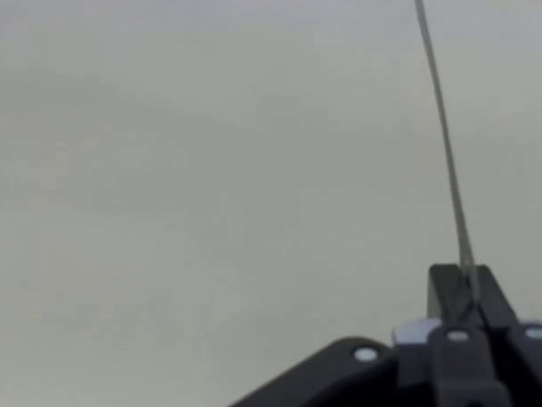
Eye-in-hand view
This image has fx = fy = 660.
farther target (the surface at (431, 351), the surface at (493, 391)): the surface at (431, 351)
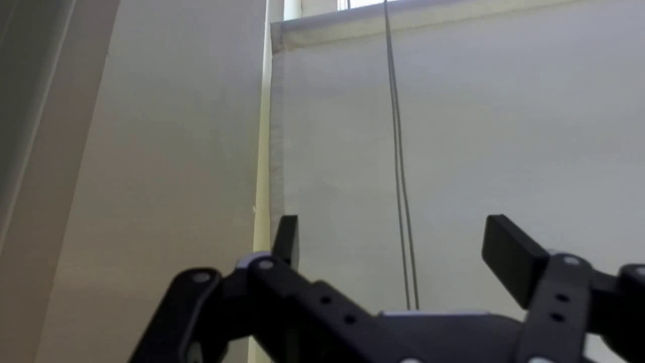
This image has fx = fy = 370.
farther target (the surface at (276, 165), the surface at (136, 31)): the surface at (136, 31)
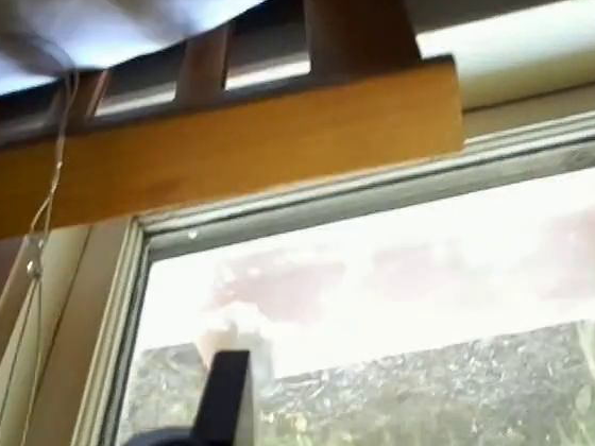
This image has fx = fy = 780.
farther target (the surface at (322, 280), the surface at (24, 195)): the surface at (322, 280)
